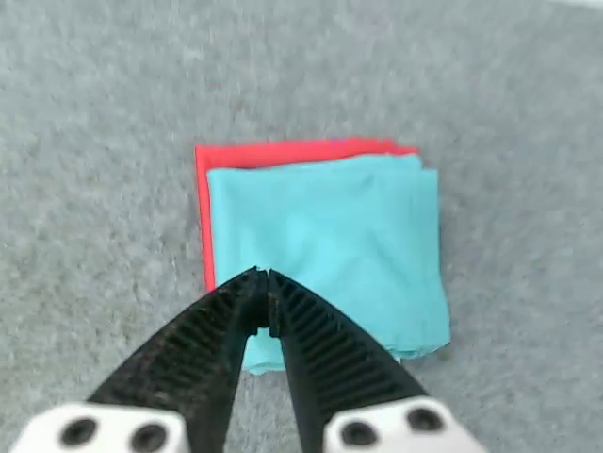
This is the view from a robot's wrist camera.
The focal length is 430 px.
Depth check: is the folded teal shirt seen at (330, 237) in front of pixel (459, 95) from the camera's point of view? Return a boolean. True
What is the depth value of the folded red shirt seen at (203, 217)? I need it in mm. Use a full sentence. Along the camera's viewing axis, the folded red shirt seen at (203, 217) is 314 millimetres out.
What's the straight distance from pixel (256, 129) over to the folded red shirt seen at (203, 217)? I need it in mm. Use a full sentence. The actual distance between pixel (256, 129) and the folded red shirt seen at (203, 217) is close to 83 millimetres.
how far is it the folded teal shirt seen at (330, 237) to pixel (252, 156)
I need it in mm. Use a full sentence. Pixel (252, 156) lies at a distance from the folded teal shirt seen at (330, 237) of about 87 millimetres.
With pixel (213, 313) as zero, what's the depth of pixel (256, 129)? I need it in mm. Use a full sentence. The additional distance from the camera to pixel (256, 129), beyond pixel (213, 313), is 230 millimetres.
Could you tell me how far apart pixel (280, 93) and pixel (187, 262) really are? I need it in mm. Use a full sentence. From pixel (280, 93) to pixel (187, 262) it is 153 millimetres.
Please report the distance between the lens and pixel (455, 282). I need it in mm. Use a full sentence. From where the picture was taken, pixel (455, 282) is about 341 millimetres away.
